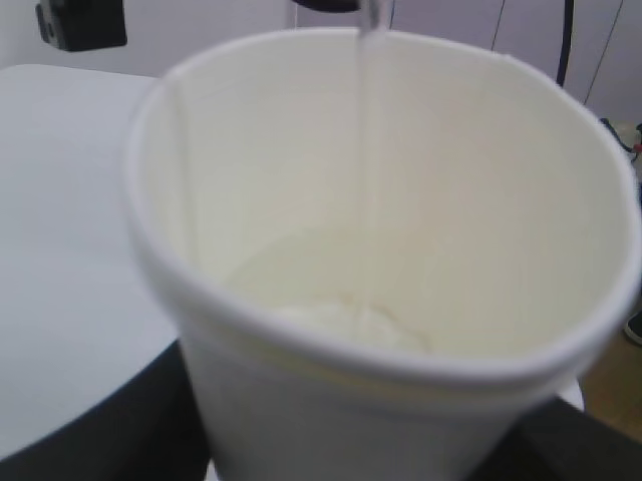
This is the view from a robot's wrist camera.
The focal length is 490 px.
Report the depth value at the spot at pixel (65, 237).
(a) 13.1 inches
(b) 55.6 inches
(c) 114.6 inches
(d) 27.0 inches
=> a
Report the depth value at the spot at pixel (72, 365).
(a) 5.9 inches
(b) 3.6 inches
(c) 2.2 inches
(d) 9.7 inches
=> d
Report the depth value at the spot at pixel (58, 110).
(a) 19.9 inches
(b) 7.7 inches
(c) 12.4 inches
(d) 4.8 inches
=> a
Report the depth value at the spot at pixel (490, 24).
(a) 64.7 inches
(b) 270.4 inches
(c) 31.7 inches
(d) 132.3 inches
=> a
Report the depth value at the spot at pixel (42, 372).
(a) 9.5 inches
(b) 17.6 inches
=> a
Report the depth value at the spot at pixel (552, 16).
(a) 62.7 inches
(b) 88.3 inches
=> a
